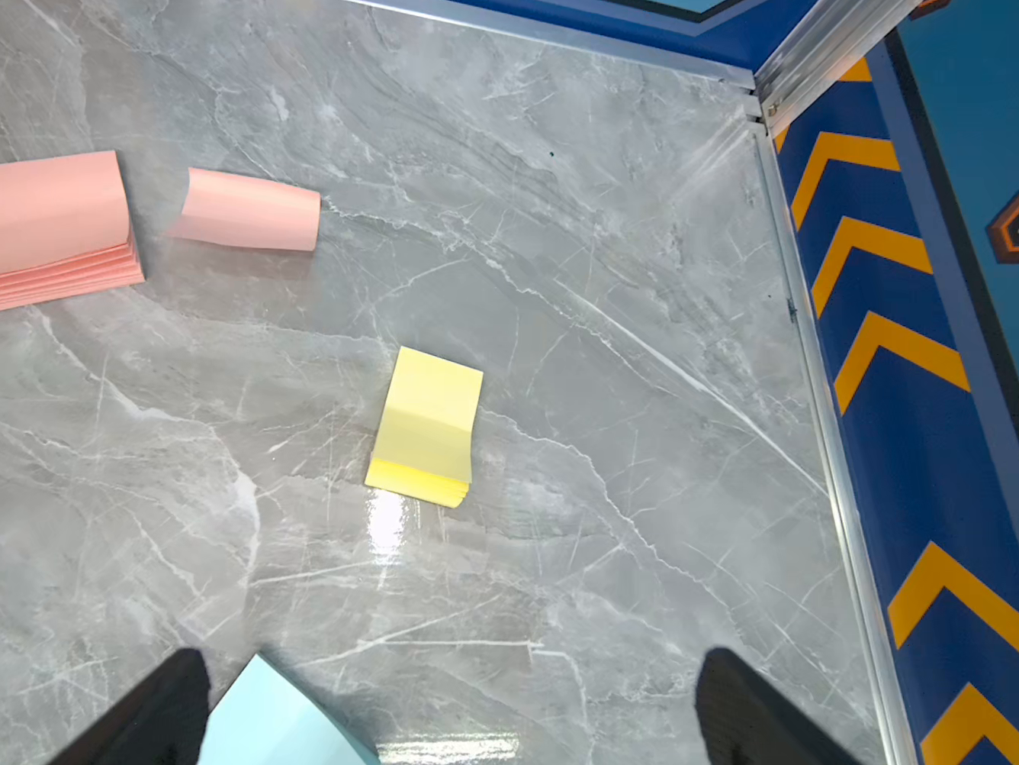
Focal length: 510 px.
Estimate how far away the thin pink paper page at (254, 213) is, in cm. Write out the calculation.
Real size ≈ 7.6 cm
Edge pixels: (185, 202), (318, 224)
Size in pixels = √((318 - 185)² + (224 - 202)²) = 135 px
Depth = focal length × real size / size in pixels = 510 × 7.6 / 135 = 28.7 cm
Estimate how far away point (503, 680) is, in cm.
27.2
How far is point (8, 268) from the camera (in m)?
0.260
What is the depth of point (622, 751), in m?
0.275
